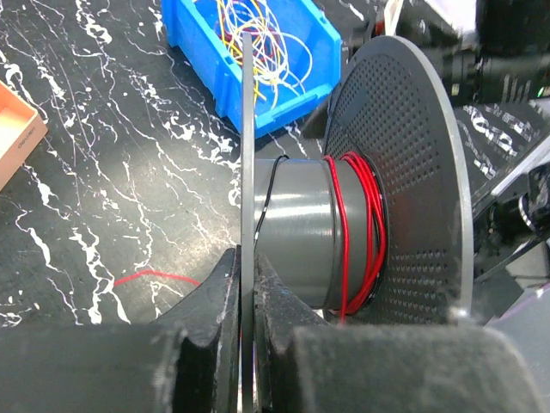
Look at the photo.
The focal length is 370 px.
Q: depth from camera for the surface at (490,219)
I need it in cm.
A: It's 54.4 centimeters away.
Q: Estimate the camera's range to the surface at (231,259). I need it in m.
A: The camera is 0.128 meters from the surface at (231,259).
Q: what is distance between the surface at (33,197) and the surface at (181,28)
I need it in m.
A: ~0.286 meters
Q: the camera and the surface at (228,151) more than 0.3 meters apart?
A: Yes.
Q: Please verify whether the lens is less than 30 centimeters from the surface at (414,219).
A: Yes.
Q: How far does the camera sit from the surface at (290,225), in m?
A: Its depth is about 0.161 meters.
